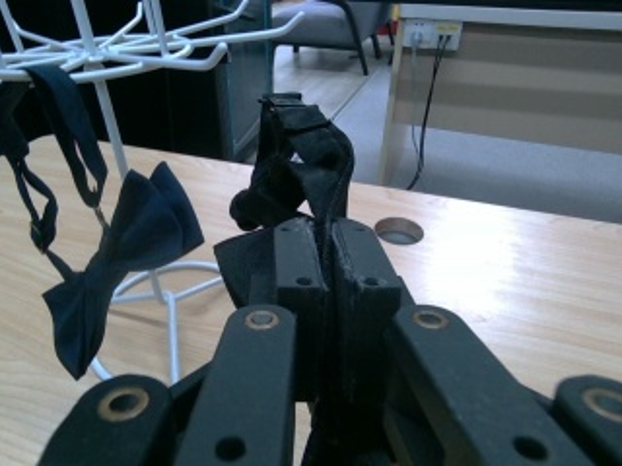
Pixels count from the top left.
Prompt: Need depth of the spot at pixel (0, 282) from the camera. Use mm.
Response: It's roughly 358 mm from the lens.

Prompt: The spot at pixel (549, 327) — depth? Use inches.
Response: Close to 13.2 in.

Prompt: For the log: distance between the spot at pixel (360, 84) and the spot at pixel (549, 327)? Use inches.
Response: They're about 110.5 in apart.

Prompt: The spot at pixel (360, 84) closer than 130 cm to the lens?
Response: Nope

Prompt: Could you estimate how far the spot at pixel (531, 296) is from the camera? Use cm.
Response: I'd say 36.3 cm.

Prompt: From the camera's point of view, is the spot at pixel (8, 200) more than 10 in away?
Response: Yep

